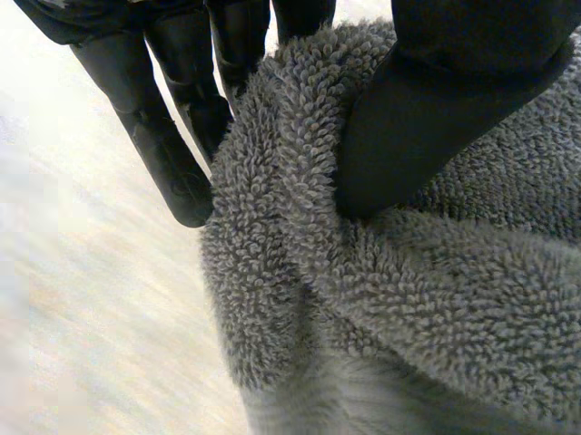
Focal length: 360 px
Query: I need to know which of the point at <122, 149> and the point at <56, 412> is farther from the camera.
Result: The point at <122, 149>
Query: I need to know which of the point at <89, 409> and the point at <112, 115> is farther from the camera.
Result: The point at <112, 115>
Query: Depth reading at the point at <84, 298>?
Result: Roughly 470 millimetres
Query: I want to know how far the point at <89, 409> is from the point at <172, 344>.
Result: Roughly 122 millimetres
